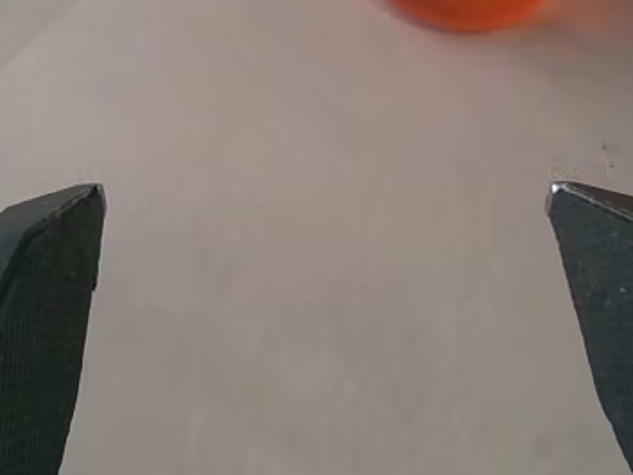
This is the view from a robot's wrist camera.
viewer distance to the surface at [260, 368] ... 159mm
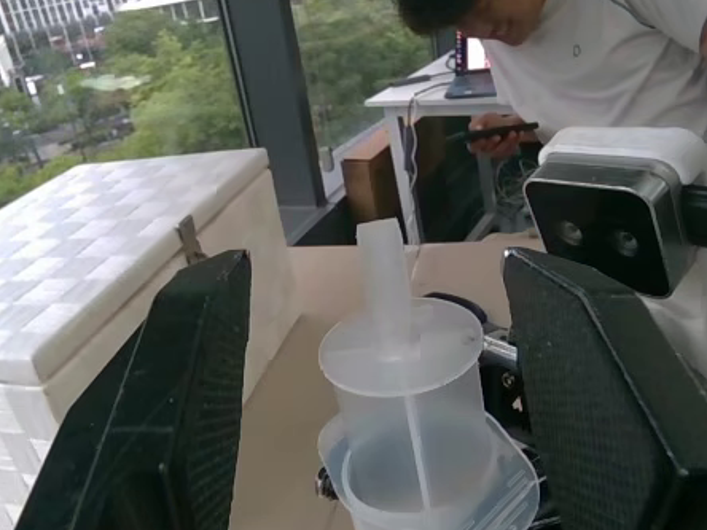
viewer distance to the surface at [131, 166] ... 590mm
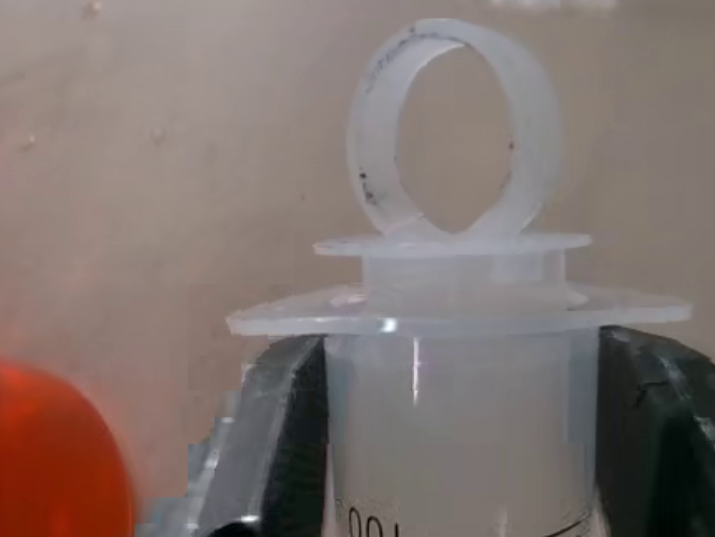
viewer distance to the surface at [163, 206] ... 172mm
